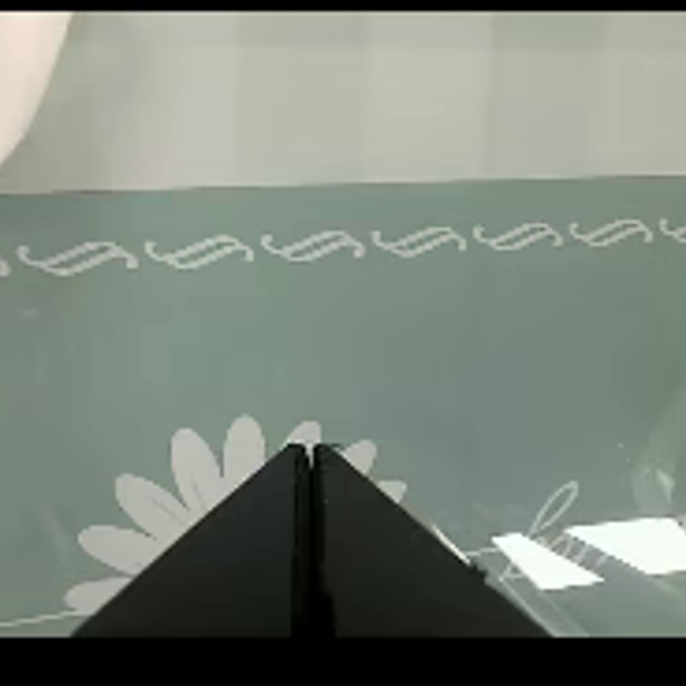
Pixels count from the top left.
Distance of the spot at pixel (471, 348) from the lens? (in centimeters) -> around 30.2 cm
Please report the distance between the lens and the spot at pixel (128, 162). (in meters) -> around 0.251 m
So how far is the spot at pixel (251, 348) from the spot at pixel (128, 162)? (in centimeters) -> around 6.7 cm
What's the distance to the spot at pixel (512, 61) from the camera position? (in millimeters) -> around 278 mm
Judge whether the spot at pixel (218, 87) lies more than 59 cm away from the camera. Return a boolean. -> false
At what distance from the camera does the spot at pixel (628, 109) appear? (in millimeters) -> around 295 mm
